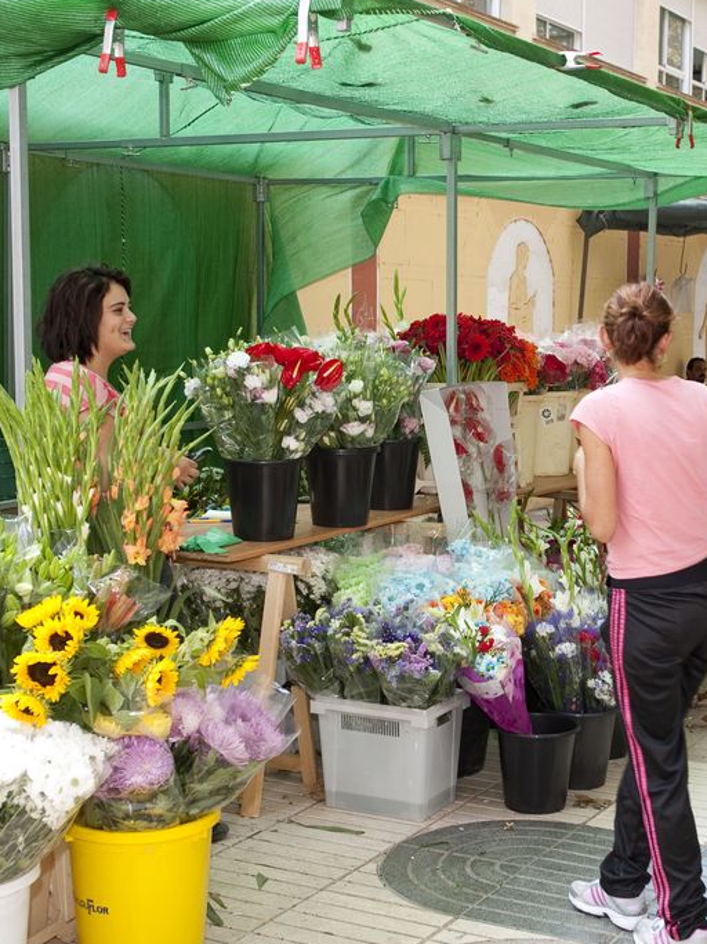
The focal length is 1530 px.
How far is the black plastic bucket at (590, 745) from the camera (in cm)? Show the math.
Edge pixels: (597, 711), (590, 791)
Real size: about 28.9 cm
Apparent size = sqrt((597 - 590)^2 + (791 - 711)^2) = 80 px
Depth = focal length * real size / apparent size = 1530 * 28.9 / 80 = 552.7 cm
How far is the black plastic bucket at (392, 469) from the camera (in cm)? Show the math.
Edge pixels: (399, 438), (392, 511)
Real size: about 29.2 cm
Apparent size = sqrt((399 - 392)^2 + (511 - 438)^2) = 73 px
Depth = focal length * real size / apparent size = 1530 * 29.2 / 73 = 612.0 cm
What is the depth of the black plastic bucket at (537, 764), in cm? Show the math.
Edge pixels: (538, 712), (538, 815)
Real size: about 35.6 cm
Apparent size = 815 - 712 = 103 px
Depth = focal length * real size / apparent size = 1530 * 35.6 / 103 = 528.8 cm
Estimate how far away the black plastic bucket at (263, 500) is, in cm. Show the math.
Edge pixels: (263, 461), (263, 542)
Real size: about 28.0 cm
Apparent size = 542 - 461 = 81 px
Depth = focal length * real size / apparent size = 1530 * 28.0 / 81 = 528.9 cm
